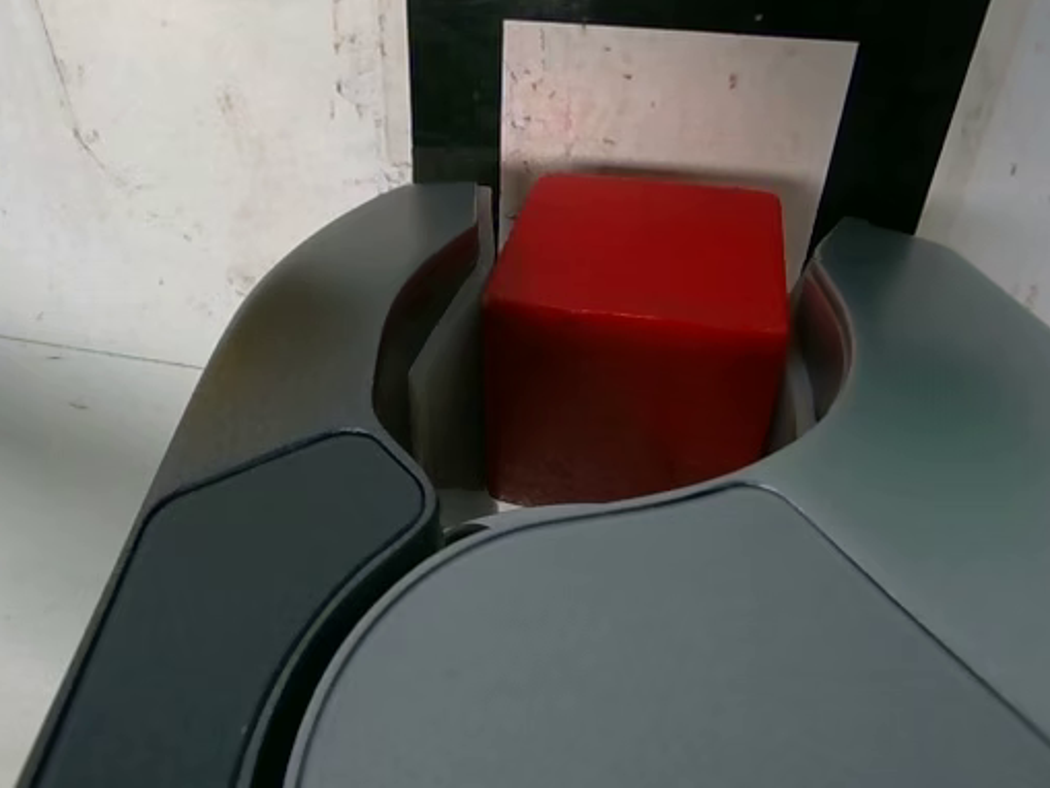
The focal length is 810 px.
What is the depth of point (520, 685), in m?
0.05
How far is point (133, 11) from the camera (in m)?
0.16
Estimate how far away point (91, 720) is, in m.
0.06
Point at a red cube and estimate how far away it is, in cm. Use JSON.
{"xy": [634, 308], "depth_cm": 10.8}
